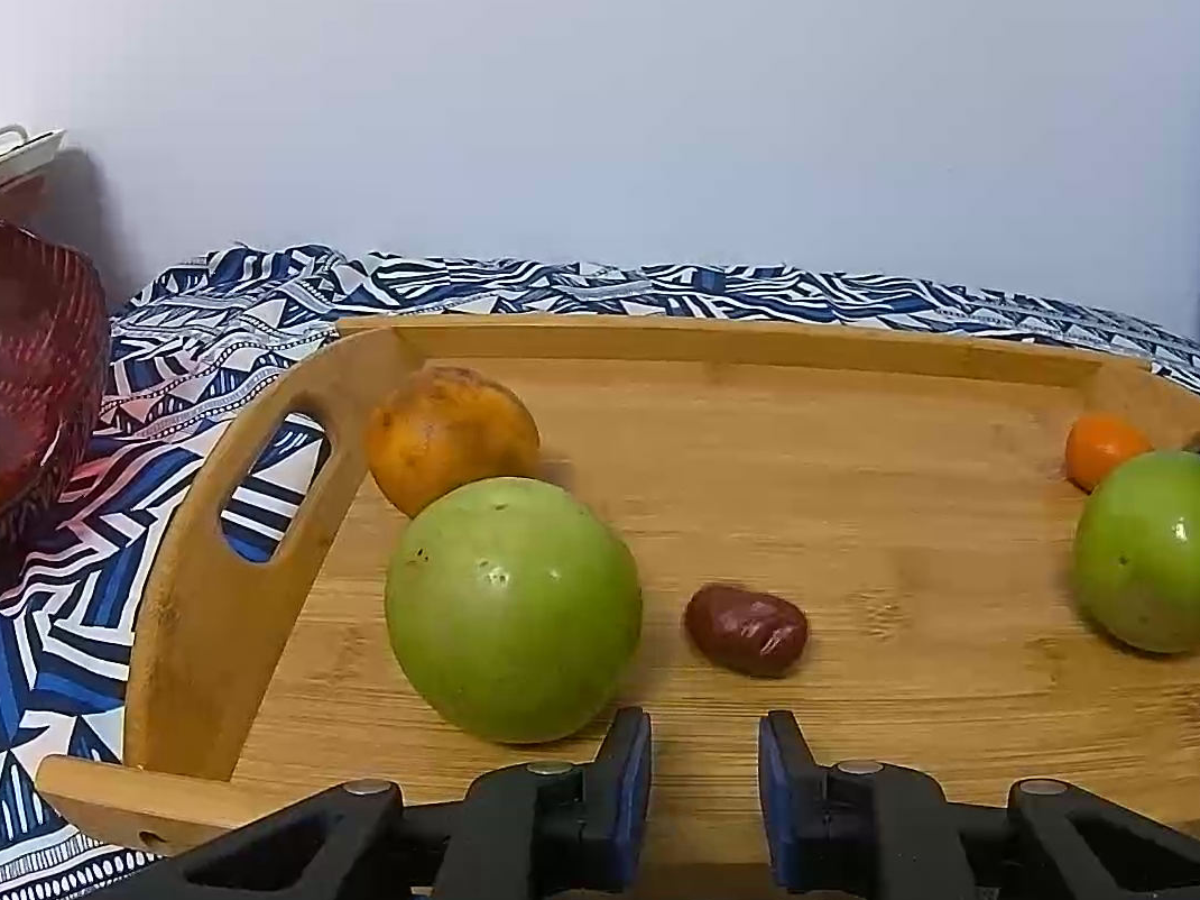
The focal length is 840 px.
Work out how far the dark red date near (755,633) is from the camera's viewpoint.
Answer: 20.3 cm
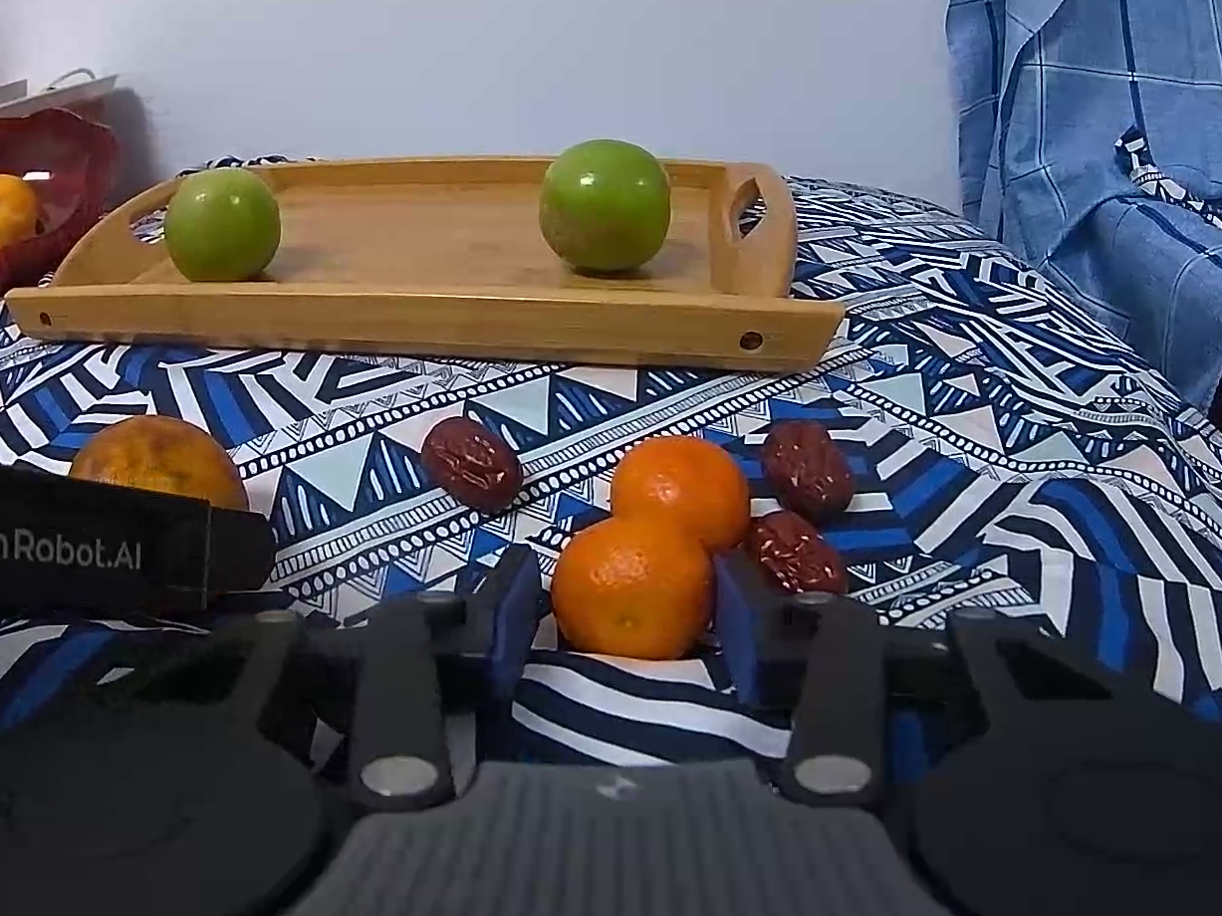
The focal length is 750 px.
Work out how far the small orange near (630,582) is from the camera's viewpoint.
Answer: 13.2 cm
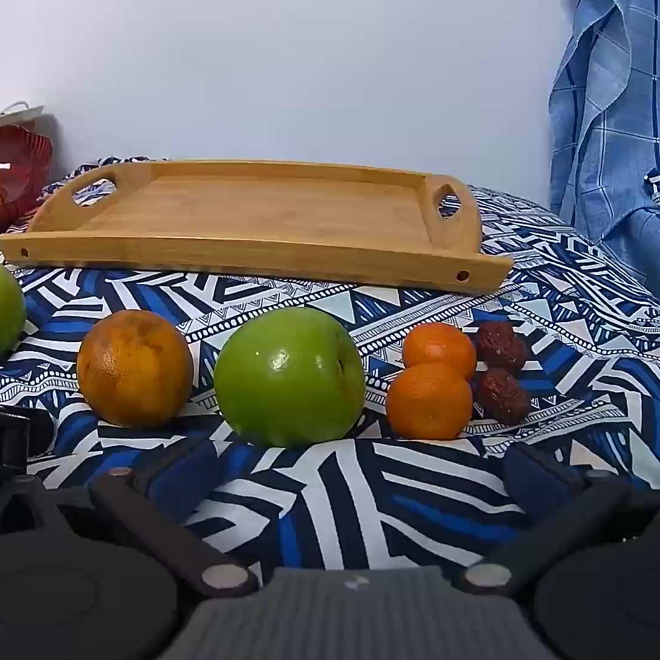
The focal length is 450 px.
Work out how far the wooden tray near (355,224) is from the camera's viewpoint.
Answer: 36.1 cm
